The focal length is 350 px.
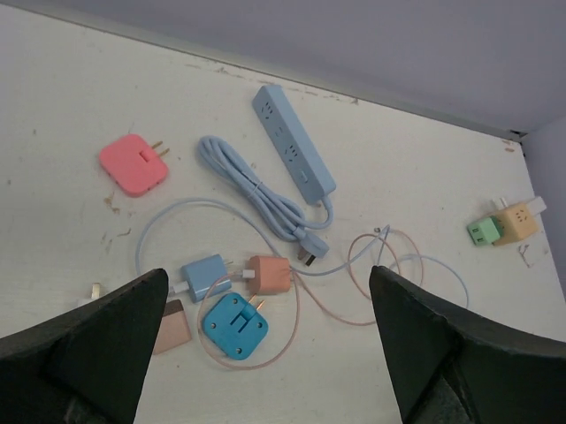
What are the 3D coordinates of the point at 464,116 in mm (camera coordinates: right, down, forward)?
(369, -207, 717)

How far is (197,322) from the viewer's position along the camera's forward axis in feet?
1.220

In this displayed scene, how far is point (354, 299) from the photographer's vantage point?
46.9cm

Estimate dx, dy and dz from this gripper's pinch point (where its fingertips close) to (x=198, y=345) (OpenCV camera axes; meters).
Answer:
(-0.090, 0.118, 0.225)

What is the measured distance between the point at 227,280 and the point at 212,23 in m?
0.359

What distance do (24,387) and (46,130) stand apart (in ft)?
1.311

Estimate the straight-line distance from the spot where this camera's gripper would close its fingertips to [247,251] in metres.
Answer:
0.285

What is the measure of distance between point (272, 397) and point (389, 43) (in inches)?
20.65

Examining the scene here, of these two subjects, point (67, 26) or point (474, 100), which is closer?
point (67, 26)

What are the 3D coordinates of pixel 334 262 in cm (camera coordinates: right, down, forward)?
(6.3, 6.6, 47.5)

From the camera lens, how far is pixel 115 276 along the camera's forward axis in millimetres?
360

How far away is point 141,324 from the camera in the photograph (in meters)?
0.119

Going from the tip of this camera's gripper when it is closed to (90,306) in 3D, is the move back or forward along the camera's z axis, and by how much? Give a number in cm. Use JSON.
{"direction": "back", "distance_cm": 4.8}

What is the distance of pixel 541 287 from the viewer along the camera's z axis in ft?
2.111

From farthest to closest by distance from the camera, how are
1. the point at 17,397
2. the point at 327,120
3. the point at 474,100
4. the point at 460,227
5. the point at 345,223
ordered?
the point at 474,100 → the point at 460,227 → the point at 327,120 → the point at 345,223 → the point at 17,397

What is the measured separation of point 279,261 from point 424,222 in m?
0.286

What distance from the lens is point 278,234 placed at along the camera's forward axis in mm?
444

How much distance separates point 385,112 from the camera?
0.612 m

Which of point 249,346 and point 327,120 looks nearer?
point 249,346

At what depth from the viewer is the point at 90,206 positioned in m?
0.372

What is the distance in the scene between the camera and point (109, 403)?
9.7 cm

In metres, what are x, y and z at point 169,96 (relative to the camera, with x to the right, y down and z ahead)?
(-0.157, -0.155, 0.450)

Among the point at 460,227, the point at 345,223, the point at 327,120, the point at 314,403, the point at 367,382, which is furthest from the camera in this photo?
the point at 460,227

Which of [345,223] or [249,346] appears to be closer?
[249,346]

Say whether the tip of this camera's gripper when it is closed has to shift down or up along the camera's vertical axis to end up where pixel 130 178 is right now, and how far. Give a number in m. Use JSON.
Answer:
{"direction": "up", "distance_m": 0.065}

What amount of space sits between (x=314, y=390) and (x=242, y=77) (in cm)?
43.7

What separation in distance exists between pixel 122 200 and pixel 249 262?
161 millimetres
